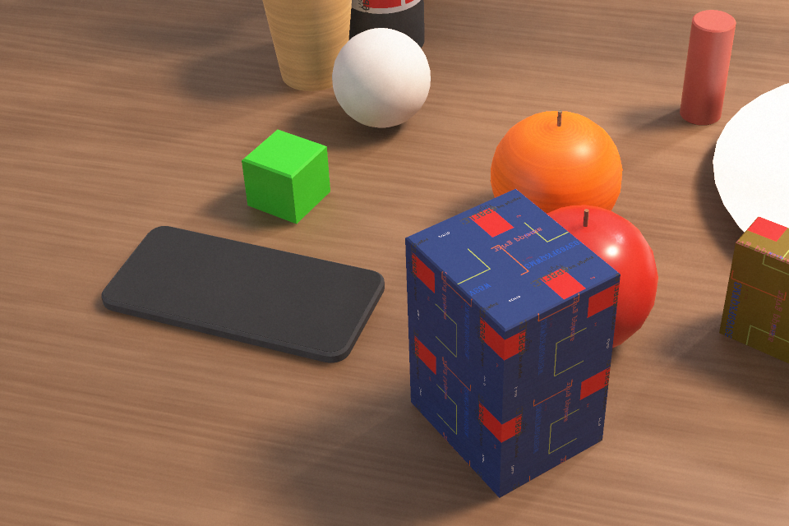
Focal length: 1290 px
depth to the ball located at [381, 77]:
33.1 inches.
the block located at [286, 176] depth value:
31.1 inches.
measured depth of the phone located at [246, 292]:
29.6 inches.
the cylinder located at [707, 66] z distance from camera:
33.4 inches.
